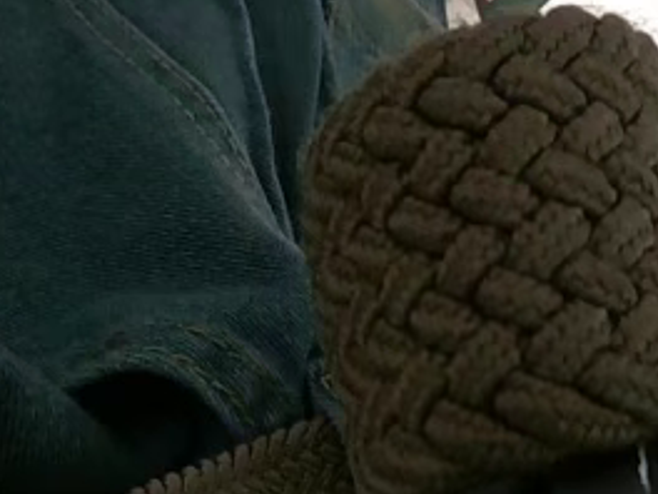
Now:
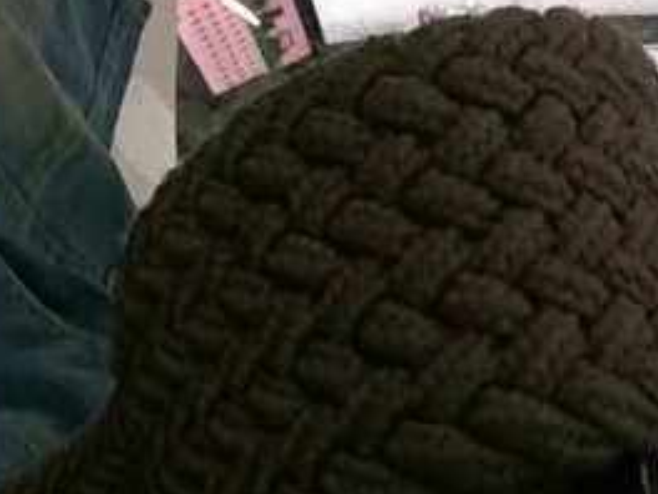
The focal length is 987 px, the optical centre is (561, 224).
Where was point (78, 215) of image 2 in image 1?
hidden
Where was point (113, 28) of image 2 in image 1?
out of view
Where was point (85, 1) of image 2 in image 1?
out of view
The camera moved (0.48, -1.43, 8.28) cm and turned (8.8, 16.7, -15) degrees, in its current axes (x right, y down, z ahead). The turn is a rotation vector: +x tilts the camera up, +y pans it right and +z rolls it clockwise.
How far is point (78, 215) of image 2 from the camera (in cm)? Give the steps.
Match in image 1: hidden, so can't triangulate
Depth by eye ~ 39.8 cm
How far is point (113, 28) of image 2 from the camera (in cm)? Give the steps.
Match in image 1: out of view, so can't triangulate
Depth by eye ~ 50.3 cm
